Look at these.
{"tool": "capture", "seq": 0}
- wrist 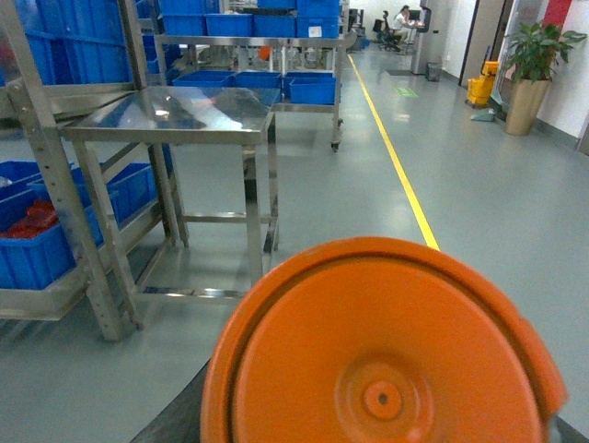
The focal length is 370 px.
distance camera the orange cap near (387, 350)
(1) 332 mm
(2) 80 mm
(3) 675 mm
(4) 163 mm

2

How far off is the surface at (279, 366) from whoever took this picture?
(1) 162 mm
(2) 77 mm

2

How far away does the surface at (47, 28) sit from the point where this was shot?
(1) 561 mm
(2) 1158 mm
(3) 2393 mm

2

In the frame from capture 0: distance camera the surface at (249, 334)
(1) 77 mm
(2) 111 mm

1

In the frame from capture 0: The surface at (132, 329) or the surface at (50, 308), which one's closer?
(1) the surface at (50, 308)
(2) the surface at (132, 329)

1

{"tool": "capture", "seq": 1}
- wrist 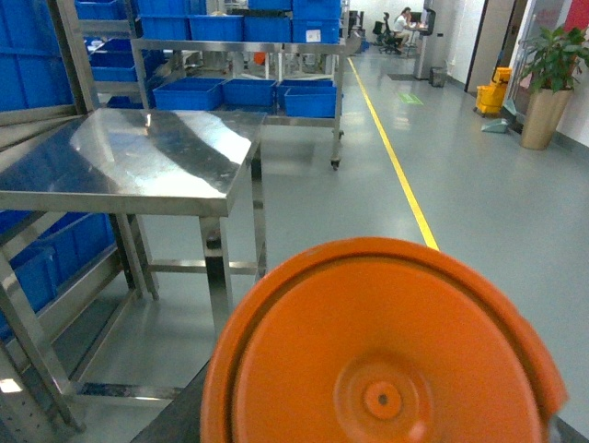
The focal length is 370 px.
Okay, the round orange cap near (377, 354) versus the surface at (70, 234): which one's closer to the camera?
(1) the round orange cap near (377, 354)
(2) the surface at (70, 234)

1

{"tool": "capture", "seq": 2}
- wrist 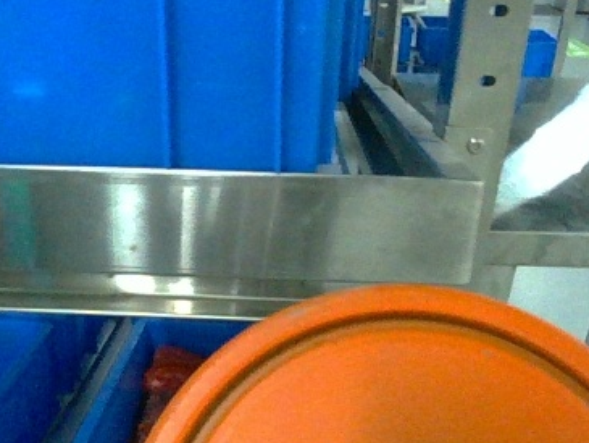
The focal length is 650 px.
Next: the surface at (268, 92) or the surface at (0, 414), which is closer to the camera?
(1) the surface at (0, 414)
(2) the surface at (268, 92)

2

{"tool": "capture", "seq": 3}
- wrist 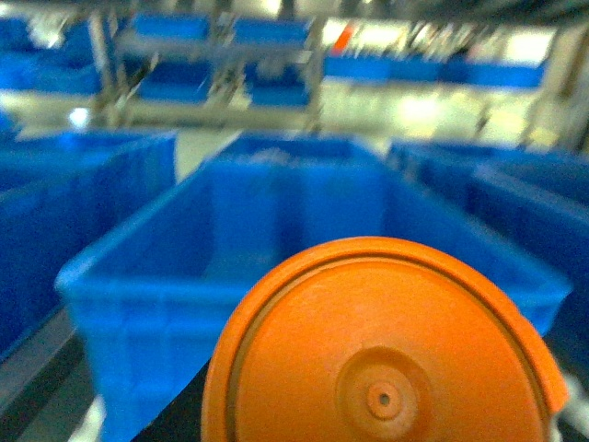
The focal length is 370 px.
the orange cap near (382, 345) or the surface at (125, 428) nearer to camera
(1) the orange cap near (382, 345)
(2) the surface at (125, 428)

1

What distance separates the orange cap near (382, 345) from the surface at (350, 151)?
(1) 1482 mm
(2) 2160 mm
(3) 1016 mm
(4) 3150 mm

3

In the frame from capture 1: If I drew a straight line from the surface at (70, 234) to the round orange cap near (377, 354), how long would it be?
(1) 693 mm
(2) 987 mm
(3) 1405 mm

3

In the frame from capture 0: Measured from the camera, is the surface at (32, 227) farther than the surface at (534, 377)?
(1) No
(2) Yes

2

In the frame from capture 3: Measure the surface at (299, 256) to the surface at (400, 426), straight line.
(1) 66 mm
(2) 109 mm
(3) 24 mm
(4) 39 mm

4

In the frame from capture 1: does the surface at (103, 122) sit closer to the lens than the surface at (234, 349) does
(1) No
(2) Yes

1

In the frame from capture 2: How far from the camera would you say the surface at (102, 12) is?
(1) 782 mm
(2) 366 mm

2

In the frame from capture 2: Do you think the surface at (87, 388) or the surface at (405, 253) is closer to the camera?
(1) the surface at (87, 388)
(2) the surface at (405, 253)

2

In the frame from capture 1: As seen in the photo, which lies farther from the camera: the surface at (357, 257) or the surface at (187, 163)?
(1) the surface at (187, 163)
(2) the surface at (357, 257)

1

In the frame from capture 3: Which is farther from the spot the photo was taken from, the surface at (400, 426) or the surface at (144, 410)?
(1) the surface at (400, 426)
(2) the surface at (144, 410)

2

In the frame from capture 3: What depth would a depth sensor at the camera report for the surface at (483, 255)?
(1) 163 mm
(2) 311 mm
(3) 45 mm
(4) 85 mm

2

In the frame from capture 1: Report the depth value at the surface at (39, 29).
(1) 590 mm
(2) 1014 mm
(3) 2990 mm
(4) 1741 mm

2

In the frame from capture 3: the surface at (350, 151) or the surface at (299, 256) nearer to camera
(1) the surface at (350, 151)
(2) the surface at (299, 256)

2

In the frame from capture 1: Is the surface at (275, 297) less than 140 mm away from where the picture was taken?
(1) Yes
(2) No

1

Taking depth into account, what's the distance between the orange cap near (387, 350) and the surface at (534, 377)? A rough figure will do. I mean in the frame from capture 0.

28 mm

